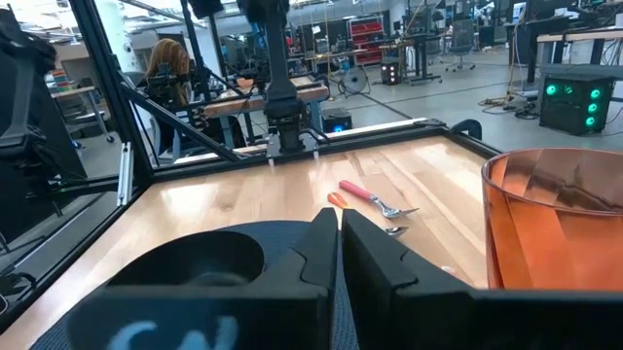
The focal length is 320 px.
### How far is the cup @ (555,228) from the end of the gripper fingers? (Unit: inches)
4.9 in

